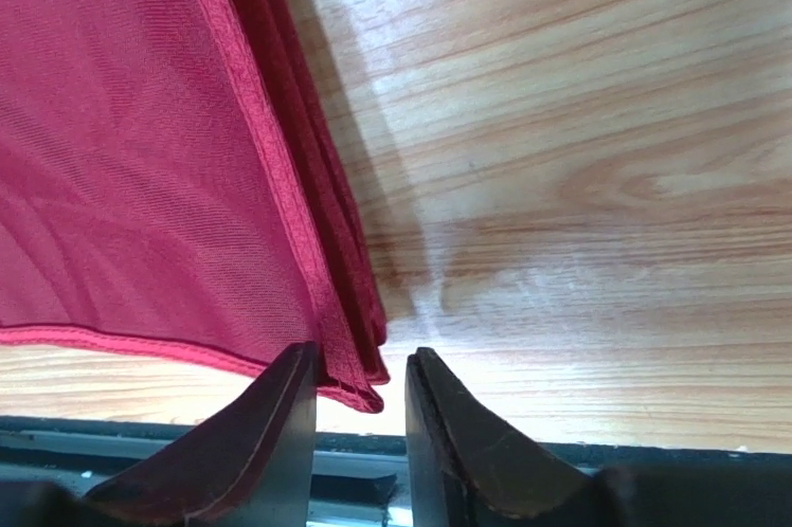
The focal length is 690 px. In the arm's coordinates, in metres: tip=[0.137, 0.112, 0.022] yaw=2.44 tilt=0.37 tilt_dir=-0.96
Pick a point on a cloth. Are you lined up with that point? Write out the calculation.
Cloth: at (14, 155)
Where the gripper would land: (359, 351)
Error right in the picture ~ -0.091 m
Error up in the picture ~ 0.025 m
Picture right, in the arm's axes = (cos(yaw), sin(yaw)) = (cos(2.44), sin(2.44)) = (-0.764, 0.645)
Picture up, in the arm's axes = (-sin(yaw), cos(yaw)) = (-0.645, -0.764)
Move = error right * picture right + error up * picture up = -0.091 * (-0.764, 0.645) + 0.025 * (-0.645, -0.764) = (0.053, -0.078) m
Target = tip + move = (0.137, 0.112) + (0.053, -0.078) = (0.190, 0.034) m
Length of the move = sqrt(0.053**2 + (-0.078)**2) = 0.094 m
Lined up (within 0.02 m)? 0.094 >= 0.02, so no
